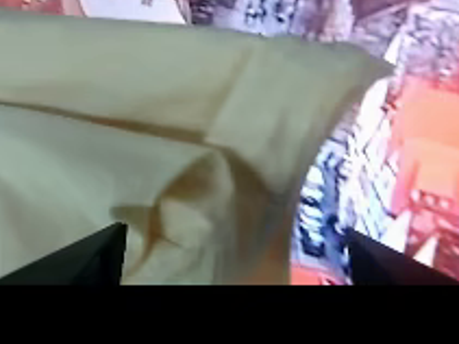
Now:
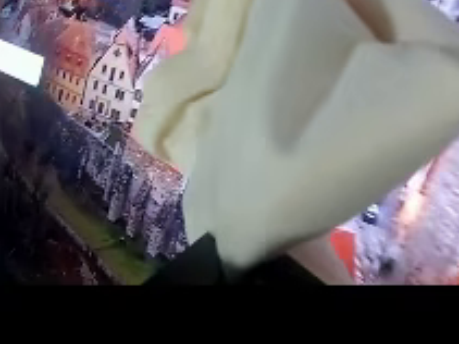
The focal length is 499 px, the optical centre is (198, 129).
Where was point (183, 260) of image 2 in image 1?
on the gripper
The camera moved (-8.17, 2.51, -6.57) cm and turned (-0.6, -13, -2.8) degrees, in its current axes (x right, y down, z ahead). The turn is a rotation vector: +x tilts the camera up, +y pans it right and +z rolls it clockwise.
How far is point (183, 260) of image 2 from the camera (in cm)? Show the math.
Same point in image 1: it moves with the camera, so can't triangulate
Depth by eye ≈ 12.8 cm
